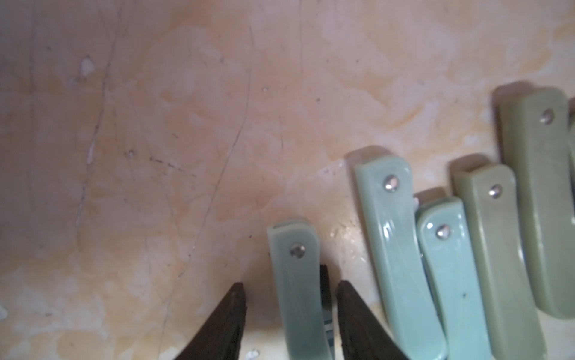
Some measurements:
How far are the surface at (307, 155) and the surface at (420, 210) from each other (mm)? Estimated: 55mm.
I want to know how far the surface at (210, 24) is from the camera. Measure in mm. The depth is 80mm.
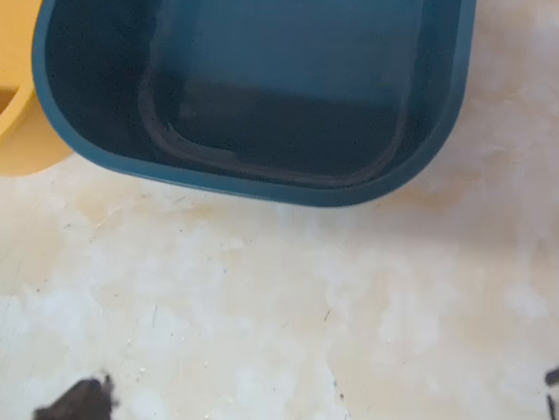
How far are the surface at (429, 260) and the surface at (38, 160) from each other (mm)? Estimated: 189mm.
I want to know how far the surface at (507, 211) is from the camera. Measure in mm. The depth is 214mm.
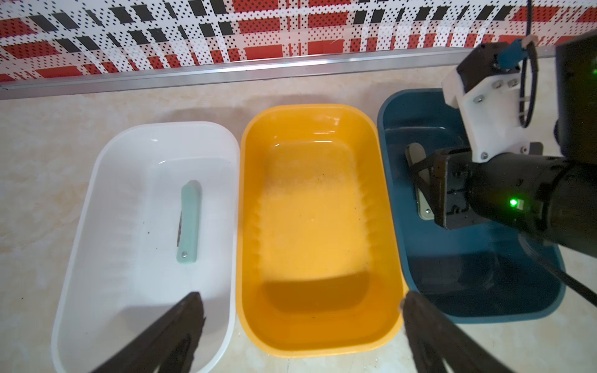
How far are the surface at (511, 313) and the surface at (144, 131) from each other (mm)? Estimated: 426mm.
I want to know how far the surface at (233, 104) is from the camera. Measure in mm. The depth is 335mm.
